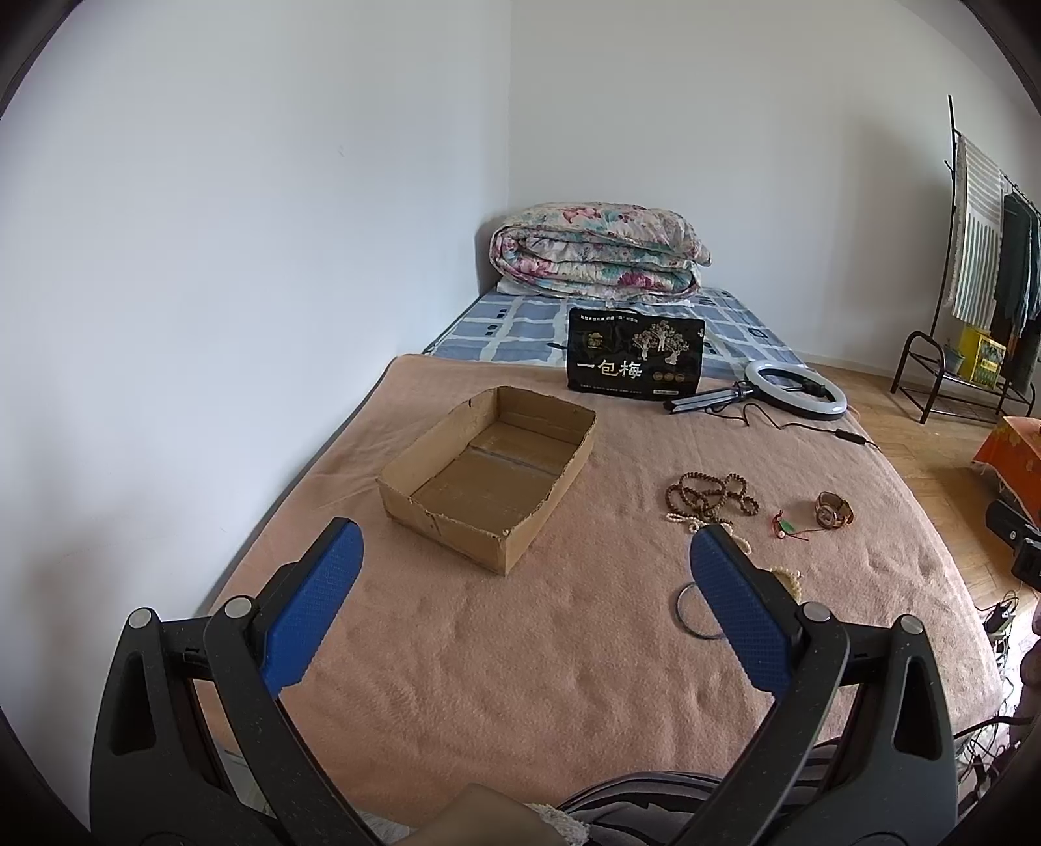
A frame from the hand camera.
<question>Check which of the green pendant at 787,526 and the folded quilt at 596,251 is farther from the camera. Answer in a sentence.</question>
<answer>Comparing the green pendant at 787,526 with the folded quilt at 596,251, the object at greater depth is the folded quilt.</answer>
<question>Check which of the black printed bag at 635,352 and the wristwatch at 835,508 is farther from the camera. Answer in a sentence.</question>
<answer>Comparing the black printed bag at 635,352 with the wristwatch at 835,508, the object at greater depth is the black printed bag.</answer>
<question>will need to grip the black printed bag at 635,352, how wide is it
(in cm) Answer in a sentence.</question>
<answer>The physical width of the black printed bag at 635,352 comes out to 15.0 cm.</answer>
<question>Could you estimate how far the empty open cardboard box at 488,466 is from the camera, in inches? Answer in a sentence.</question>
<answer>From the lens, the empty open cardboard box at 488,466 is about 20.6 in away.</answer>
